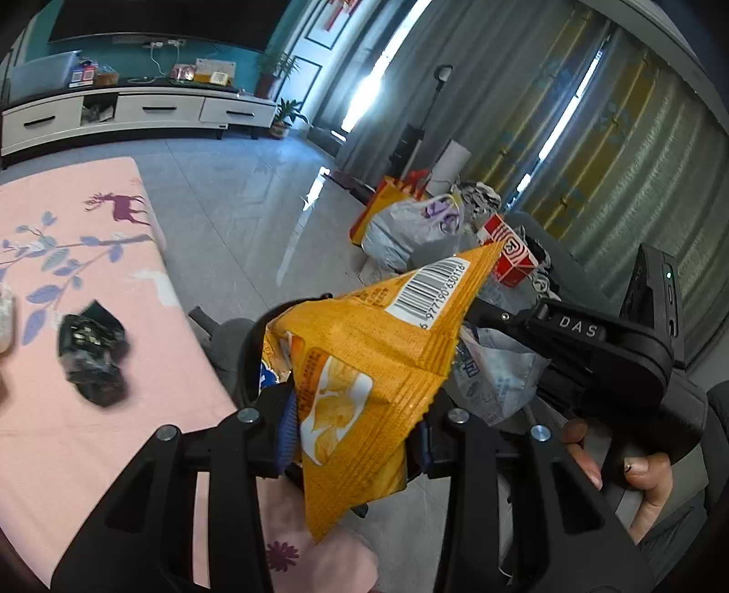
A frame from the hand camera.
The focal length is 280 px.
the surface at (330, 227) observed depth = 140.0 cm
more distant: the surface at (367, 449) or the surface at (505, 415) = the surface at (505, 415)
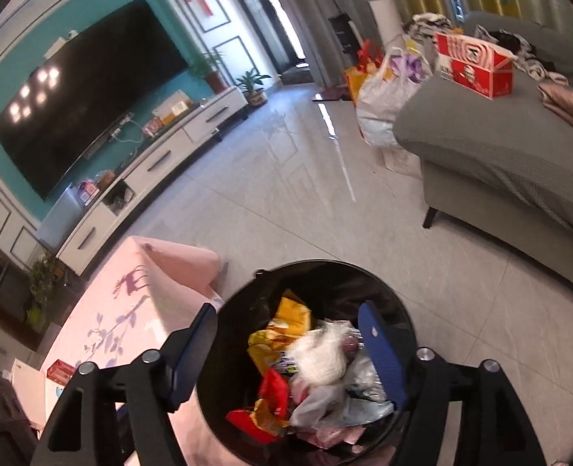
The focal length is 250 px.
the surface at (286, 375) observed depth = 26.8 cm
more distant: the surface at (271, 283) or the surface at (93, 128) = the surface at (93, 128)
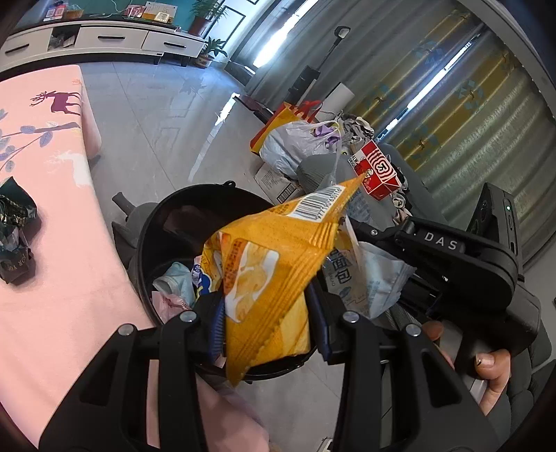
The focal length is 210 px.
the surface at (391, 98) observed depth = 132.7 cm
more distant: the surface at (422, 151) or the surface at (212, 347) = the surface at (422, 151)
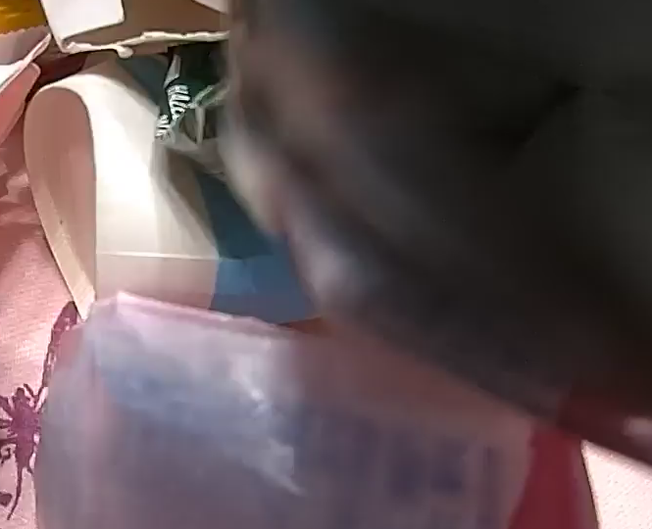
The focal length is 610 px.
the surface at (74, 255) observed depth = 11.8 cm
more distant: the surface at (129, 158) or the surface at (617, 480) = the surface at (617, 480)
